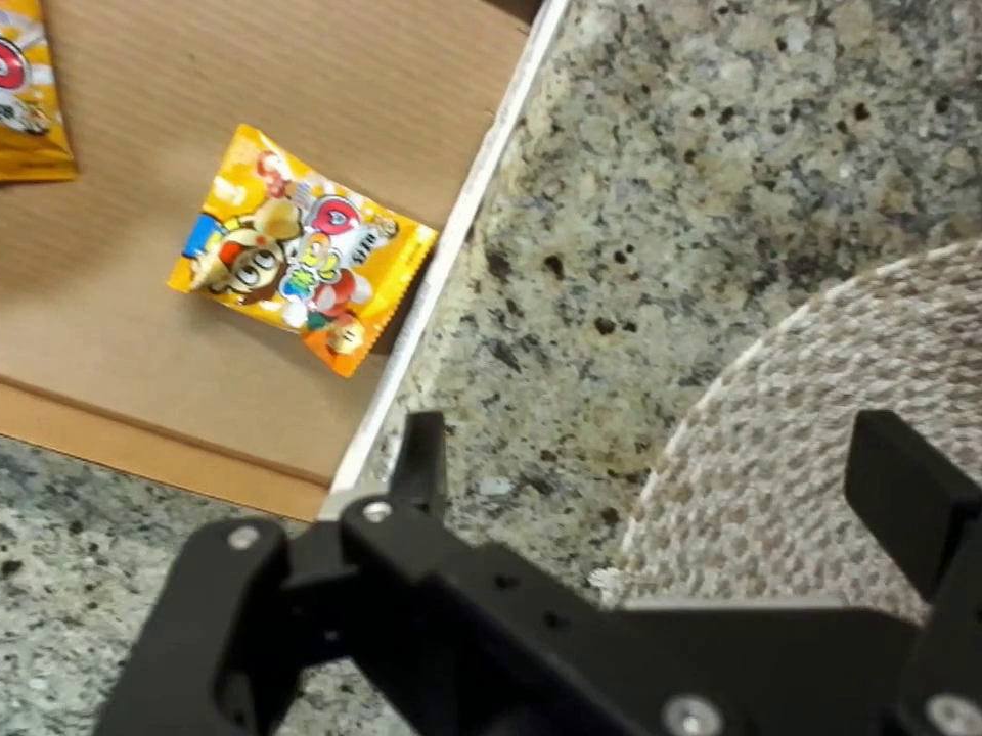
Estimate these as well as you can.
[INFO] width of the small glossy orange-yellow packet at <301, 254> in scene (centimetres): 10.9
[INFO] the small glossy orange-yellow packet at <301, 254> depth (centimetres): 38.9
